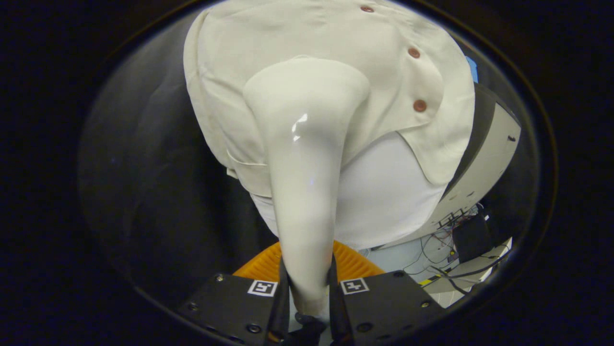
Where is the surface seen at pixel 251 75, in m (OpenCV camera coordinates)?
(-0.055, -0.110, 0.108)

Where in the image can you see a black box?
[472,235]

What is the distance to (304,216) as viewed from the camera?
3.63 inches

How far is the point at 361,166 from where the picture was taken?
189 mm

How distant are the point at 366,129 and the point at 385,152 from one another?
45 mm

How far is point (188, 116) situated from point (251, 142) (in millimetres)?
207

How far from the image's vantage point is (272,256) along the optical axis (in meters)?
0.108

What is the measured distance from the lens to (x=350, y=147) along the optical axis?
0.540 feet

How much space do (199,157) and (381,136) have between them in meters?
0.327

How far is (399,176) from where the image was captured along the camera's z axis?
200 mm

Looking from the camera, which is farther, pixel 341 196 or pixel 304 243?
pixel 341 196

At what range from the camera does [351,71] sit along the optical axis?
10.0cm

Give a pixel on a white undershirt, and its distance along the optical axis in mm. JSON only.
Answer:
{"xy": [384, 192], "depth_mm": 220}

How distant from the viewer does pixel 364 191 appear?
22.0 cm

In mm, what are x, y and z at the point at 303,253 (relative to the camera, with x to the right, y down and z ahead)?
(-5, 56, 92)

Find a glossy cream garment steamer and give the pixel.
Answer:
[307, 158]

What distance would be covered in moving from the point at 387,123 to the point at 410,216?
0.676ft

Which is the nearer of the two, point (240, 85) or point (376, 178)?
point (240, 85)

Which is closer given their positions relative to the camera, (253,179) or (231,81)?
(231,81)

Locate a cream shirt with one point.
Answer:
(268, 62)

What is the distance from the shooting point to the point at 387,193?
0.724 feet
